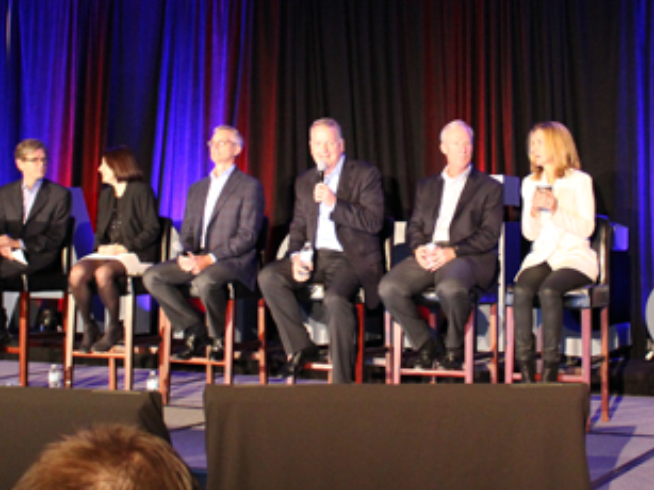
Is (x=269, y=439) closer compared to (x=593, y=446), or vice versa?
(x=269, y=439)

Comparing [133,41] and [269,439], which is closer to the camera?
[269,439]

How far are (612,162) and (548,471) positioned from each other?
12.6 feet

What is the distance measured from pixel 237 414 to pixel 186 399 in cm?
270

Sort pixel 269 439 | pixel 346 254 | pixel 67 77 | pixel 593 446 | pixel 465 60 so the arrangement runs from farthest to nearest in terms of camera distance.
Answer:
1. pixel 67 77
2. pixel 465 60
3. pixel 346 254
4. pixel 593 446
5. pixel 269 439

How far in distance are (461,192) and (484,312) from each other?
1.17 m

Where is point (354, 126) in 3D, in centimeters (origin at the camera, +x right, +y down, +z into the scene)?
(16, -68, 652)

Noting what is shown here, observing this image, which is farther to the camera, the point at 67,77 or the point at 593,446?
the point at 67,77

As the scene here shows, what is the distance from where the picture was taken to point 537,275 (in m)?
4.61

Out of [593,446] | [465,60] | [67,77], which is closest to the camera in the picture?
[593,446]

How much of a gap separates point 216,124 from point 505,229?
222 centimetres

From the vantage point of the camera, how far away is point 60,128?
7429 millimetres

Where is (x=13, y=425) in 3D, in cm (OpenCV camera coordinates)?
(-70, 40, 262)

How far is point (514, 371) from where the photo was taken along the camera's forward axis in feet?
16.9

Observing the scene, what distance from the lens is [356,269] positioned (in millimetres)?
5112

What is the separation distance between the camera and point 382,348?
6173 millimetres

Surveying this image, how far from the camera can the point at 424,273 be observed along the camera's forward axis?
4.82 m

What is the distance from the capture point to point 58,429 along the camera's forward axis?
2.57m

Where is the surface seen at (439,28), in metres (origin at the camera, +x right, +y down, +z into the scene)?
(0.64, -1.22, 6.30)

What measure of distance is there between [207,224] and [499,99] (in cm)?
181

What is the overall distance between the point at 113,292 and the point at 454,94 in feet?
7.10

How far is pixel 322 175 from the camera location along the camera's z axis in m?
5.38

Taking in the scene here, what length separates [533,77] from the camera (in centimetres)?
606
